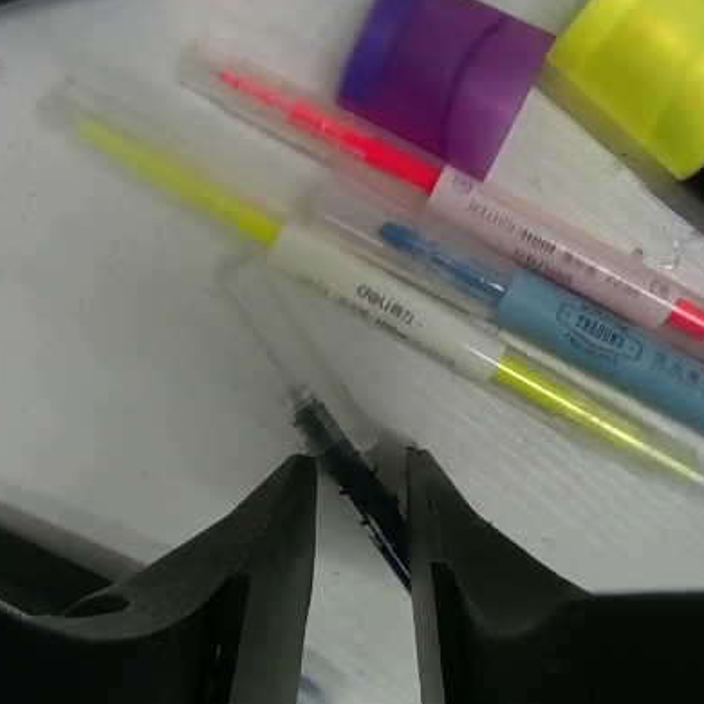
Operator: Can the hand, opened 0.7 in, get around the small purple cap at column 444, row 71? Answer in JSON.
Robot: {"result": false}
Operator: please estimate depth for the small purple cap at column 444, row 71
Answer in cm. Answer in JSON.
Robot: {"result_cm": 11.8}
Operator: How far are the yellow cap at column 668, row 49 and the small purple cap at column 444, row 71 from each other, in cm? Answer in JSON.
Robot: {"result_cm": 3.5}
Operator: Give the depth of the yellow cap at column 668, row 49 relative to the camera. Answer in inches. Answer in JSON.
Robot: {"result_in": 4.4}
